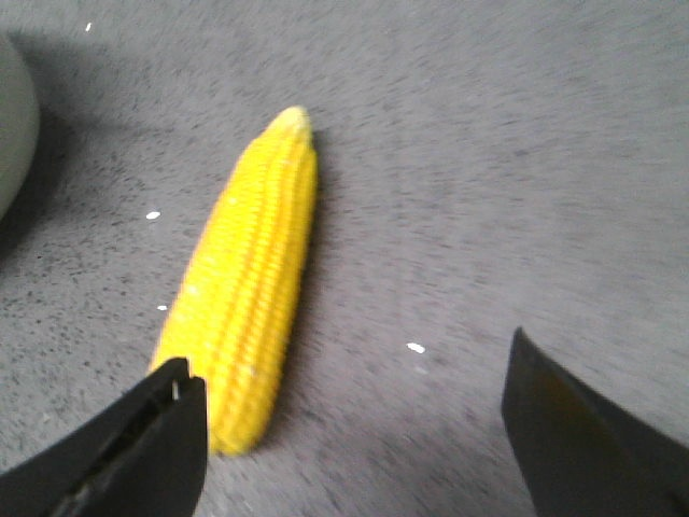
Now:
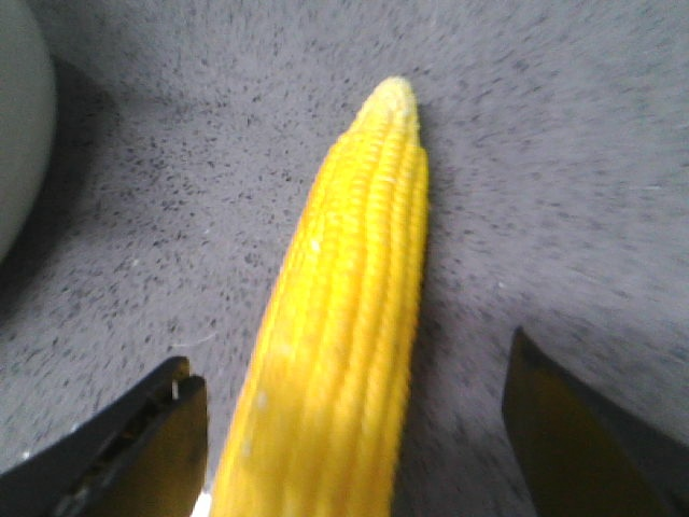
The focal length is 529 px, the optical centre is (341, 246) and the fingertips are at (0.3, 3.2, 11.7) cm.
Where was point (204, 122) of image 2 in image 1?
[155, 141]
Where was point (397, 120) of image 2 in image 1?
[295, 130]
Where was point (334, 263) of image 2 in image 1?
[237, 220]
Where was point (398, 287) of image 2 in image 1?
[285, 235]
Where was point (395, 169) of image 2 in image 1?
[290, 156]
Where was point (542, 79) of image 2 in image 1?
[401, 115]
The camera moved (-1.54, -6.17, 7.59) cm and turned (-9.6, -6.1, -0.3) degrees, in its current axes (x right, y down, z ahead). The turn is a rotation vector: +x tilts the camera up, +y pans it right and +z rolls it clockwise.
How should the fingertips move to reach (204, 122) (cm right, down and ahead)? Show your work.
In image 1: (155, 141)
Lens distortion: small
Corrected for the turn = (155, 141) rotated by (9.6, 6.1, 0.3) degrees = (210, 49)
Parallax in y = 49 - 122 = -73 px
Pixels from centre = 49 - 246 = -197 px
Depth = (focal length · move down - pixels from centre · move ahead) / parallax = (529 · (-6.17) - (-197) · 7.59) / (-73) = (-3263.93 - (-1495.23)) / (-73) = -1768.7 / (-73) = 24.2 cm
Right of the camera = (x - centre x) · depth / focal length = (204 - 341) · 24.2 / 529 = -6.3 cm
Down from the camera = (y - centre y) · depth / focal length = (122 - 246) · 24.2 / 529 = -5.7 cm
From the fingertips = (right, down, depth) - fingertips = (-6.3, -5.7, 24.2) - (0.3, 3.2, 11.7) = (-6.6, -8.9, 12.5) cm
Is that point where the fingertips would close? no
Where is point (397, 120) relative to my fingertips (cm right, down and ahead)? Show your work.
In image 1: (295, 130)
Lens distortion: small
Corrected for the turn = (295, 130) rotated by (9.6, 6.1, 0.3) degrees = (352, 33)
Parallax in y = 33 - 120 = -87 px
Pixels from centre = 33 - 246 = -213 px
Depth = (focal length · move down - pixels from centre · move ahead) / parallax = (529 · (-6.17) - (-213) · 7.59) / (-87) = (-3263.93 - (-1616.67)) / (-87) = -1647.26 / (-87) = 18.9 cm
Right of the camera = (x - centre x) · depth / focal length = (397 - 341) · 18.9 / 529 = 2.0 cm
Down from the camera = (y - centre y) · depth / focal length = (120 - 246) · 18.9 / 529 = -4.5 cm
From the fingertips = (right, down, depth) - fingertips = (2.0, -4.5, 18.9) - (0.3, 3.2, 11.7) = (1.7, -7.7, 7.2) cm
Is that point where the fingertips would close? no
